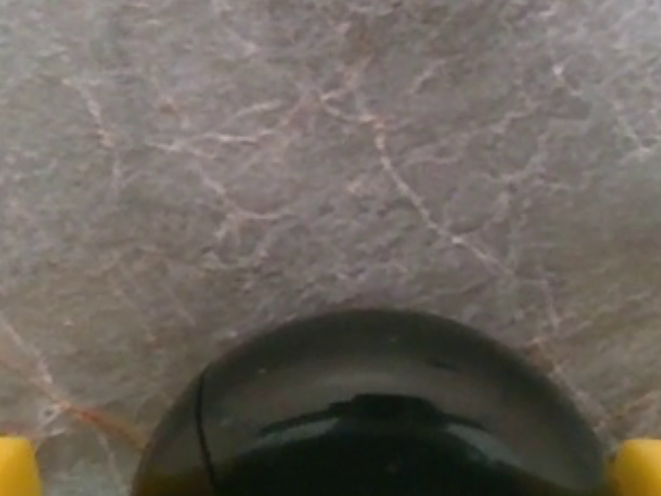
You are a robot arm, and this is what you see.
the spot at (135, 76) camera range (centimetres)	9
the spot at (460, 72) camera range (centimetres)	9
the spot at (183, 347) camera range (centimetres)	10
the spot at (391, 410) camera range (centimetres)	7
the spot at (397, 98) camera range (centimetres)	9
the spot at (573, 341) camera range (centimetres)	9
